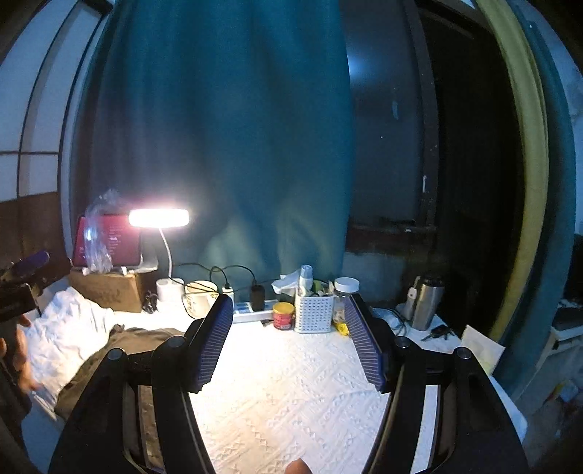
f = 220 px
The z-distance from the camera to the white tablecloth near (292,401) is 35 centimetres.
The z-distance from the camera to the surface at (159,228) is 58 centimetres.
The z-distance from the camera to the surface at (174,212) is 50 centimetres.
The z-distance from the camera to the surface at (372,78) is 56 centimetres.
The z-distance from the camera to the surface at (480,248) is 54 centimetres.
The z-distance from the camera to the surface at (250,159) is 52 centimetres.
